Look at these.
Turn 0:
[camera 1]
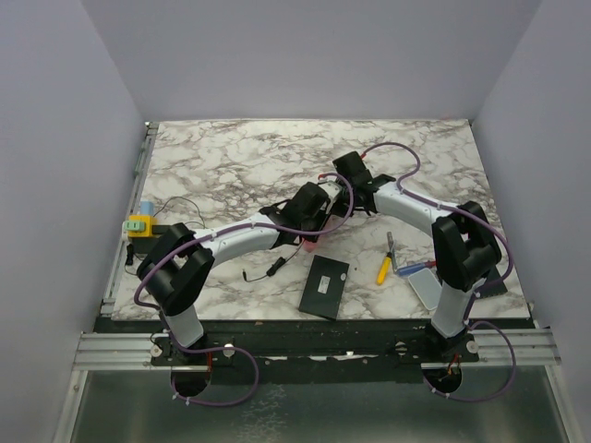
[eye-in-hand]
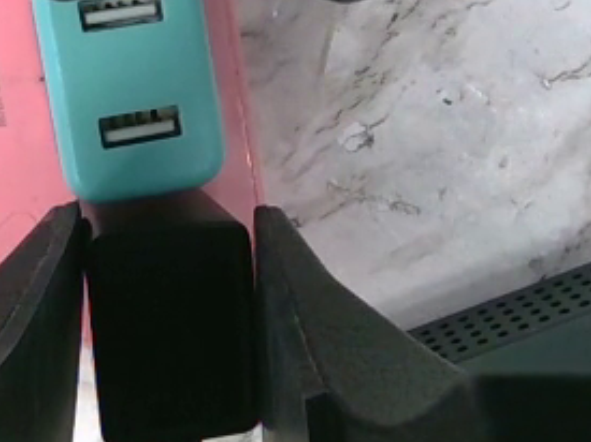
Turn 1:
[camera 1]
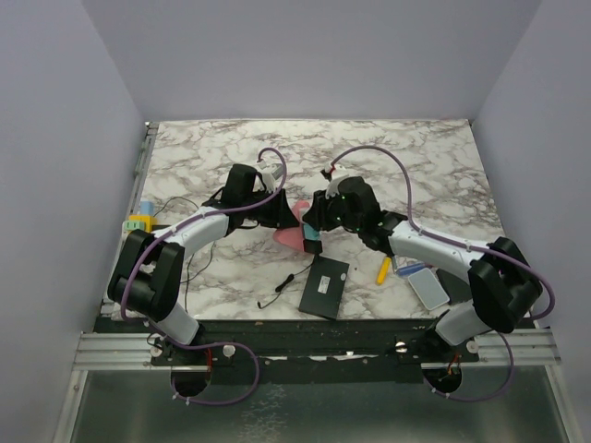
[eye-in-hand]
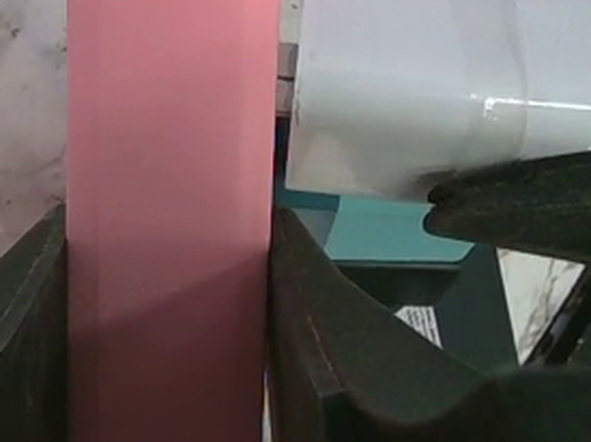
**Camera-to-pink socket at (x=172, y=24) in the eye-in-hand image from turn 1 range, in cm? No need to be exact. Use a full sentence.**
The range from the camera to the pink socket at (x=172, y=24) in the eye-in-hand image from turn 1 is 11 centimeters.

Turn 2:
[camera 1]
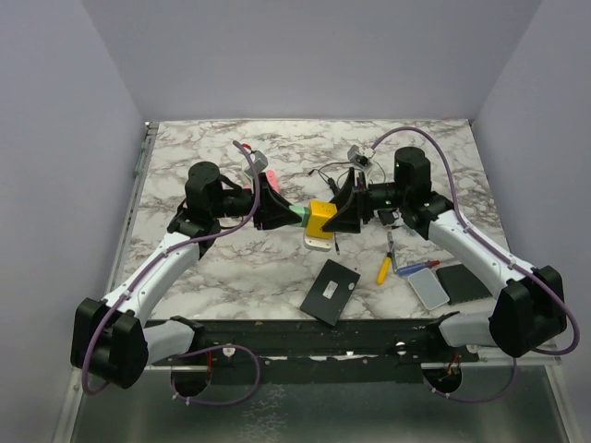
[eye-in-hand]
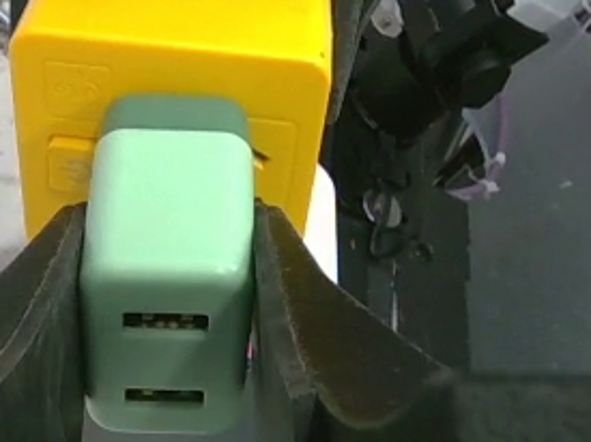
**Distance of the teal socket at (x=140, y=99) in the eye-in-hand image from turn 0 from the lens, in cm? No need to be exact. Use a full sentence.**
The distance between the camera and the teal socket at (x=140, y=99) in the eye-in-hand image from turn 0 comes out to 13 centimeters.

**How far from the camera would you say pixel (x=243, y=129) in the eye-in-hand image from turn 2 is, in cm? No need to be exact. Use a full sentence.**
The estimated depth of pixel (x=243, y=129) in the eye-in-hand image from turn 2 from the camera is 14 centimeters.

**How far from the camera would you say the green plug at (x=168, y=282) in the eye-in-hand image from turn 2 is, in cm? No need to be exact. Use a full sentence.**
From the lens, the green plug at (x=168, y=282) in the eye-in-hand image from turn 2 is about 12 centimeters away.

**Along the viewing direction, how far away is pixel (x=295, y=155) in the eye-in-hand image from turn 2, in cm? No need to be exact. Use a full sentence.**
The camera is separated from pixel (x=295, y=155) in the eye-in-hand image from turn 2 by 16 centimeters.

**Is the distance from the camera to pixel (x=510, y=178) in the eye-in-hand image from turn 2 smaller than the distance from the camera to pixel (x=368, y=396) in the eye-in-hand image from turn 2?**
nope

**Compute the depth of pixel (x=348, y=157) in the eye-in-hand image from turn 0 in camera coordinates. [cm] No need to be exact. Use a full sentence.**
The distance from the camera to pixel (x=348, y=157) in the eye-in-hand image from turn 0 is 21 centimeters.

